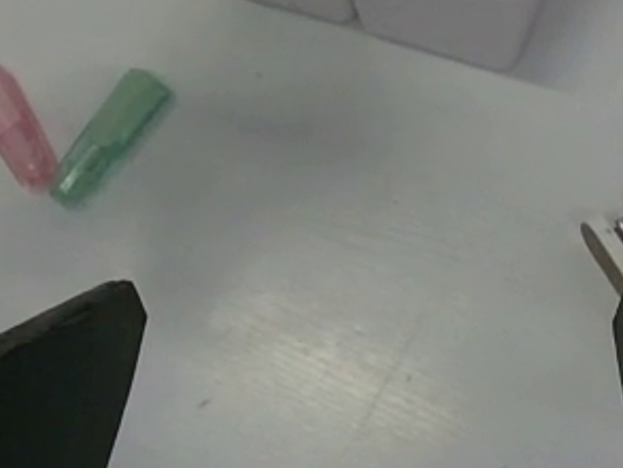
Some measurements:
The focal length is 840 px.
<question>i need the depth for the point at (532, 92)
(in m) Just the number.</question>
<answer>0.425</answer>
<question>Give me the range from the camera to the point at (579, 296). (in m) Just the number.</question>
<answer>0.385</answer>
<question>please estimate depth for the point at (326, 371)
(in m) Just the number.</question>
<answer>0.403</answer>
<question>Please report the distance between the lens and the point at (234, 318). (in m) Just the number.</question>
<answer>0.423</answer>
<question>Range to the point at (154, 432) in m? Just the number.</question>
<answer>0.414</answer>
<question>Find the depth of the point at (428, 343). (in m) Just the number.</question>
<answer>0.396</answer>
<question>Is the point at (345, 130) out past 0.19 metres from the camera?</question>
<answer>yep</answer>
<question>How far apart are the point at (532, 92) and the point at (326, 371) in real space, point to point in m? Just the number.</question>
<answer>0.177</answer>
